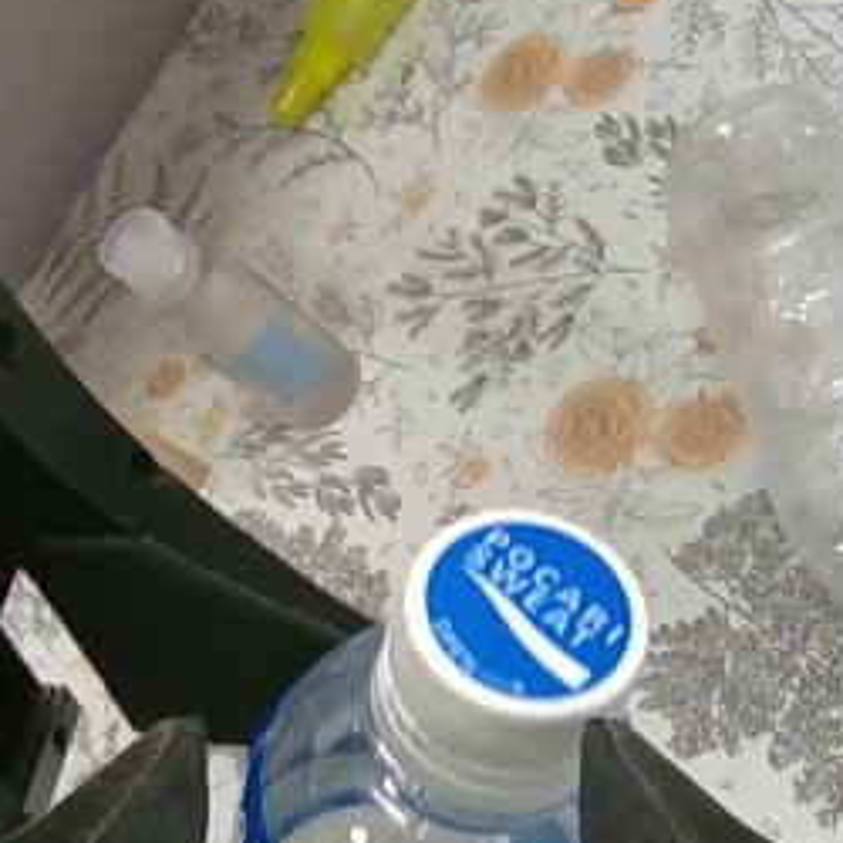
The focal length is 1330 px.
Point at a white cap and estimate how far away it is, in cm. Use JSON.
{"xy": [517, 638], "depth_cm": 15.4}
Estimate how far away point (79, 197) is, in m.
0.728
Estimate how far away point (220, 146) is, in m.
0.660
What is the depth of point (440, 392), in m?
0.523
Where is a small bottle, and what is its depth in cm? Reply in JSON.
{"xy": [291, 369], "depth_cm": 51.6}
